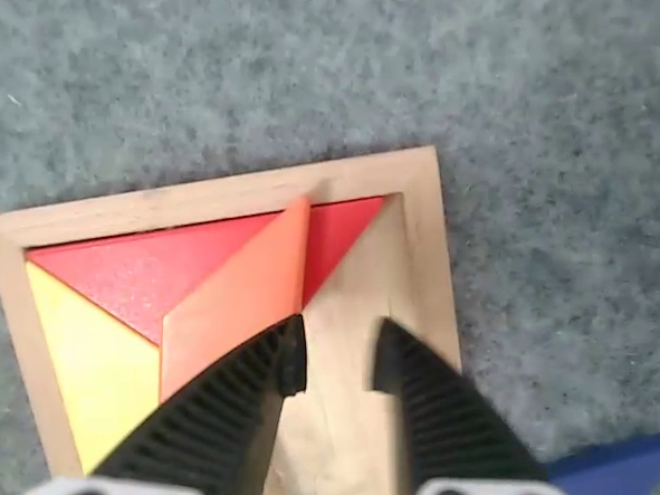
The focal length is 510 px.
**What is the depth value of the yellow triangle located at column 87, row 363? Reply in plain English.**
Somewhere near 147 mm.

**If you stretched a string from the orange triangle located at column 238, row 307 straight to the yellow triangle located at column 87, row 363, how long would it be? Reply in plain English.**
Around 48 mm, point to point.

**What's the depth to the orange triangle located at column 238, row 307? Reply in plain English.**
I'd estimate 140 mm.

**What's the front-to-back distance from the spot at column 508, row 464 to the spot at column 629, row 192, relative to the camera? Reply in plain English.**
About 57 mm.

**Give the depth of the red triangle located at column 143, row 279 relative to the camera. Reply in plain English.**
About 141 mm from the camera.

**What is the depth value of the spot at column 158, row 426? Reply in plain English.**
Looks like 88 mm.

